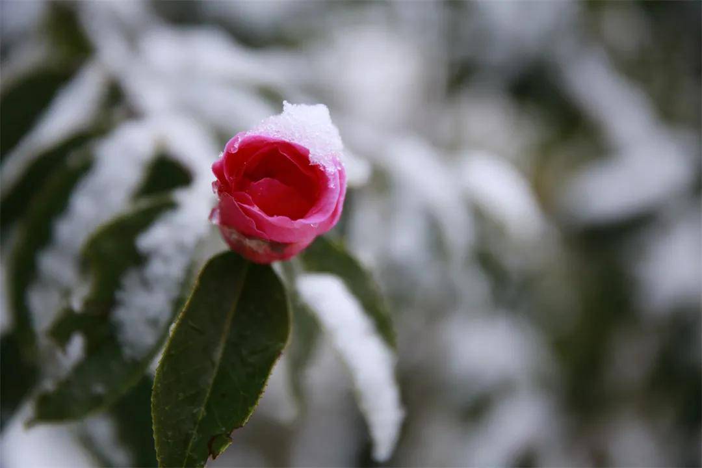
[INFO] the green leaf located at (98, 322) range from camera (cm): 31.1
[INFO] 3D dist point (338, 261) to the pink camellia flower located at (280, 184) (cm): 6.1
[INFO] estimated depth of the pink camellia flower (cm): 26.3
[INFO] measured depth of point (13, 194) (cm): 37.6
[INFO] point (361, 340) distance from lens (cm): 31.4
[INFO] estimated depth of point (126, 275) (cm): 31.4
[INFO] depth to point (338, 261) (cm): 31.9
